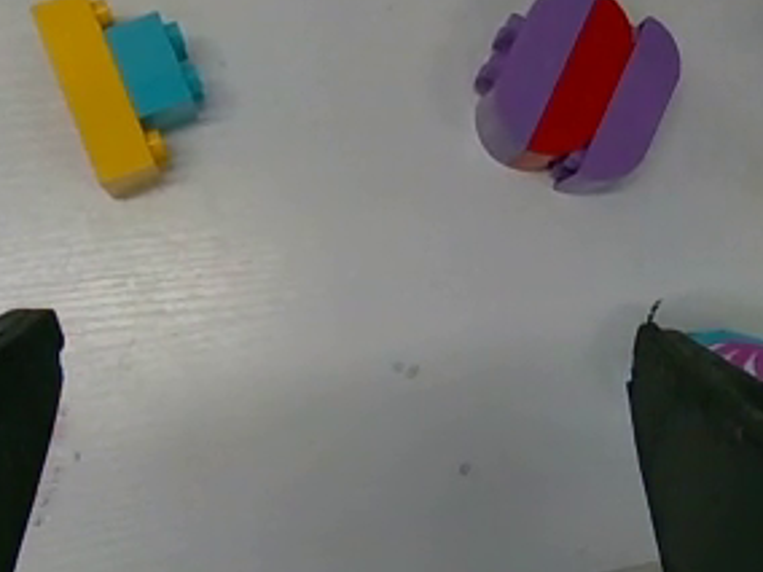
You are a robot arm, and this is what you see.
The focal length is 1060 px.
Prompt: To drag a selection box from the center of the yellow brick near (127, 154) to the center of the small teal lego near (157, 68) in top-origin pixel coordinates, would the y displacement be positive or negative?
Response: Negative.

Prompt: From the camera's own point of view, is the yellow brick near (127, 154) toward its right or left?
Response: Left.

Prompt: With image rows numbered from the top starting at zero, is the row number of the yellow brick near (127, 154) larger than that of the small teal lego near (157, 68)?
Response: Yes.

